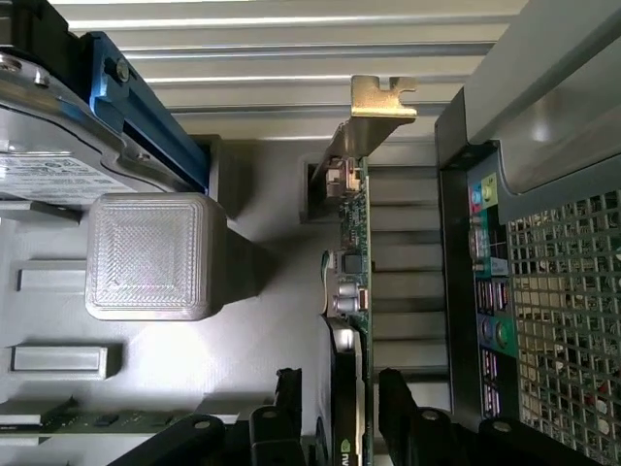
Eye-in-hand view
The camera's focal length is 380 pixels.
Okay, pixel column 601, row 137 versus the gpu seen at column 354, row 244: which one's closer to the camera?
Pixel column 601, row 137
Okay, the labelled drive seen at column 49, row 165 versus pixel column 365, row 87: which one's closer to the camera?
Pixel column 365, row 87
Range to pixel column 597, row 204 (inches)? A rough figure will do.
About 5in
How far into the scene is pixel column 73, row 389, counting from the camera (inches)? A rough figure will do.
About 9in
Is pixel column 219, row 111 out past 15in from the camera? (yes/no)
No
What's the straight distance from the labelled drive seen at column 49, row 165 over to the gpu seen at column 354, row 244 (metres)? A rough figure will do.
About 0.12m
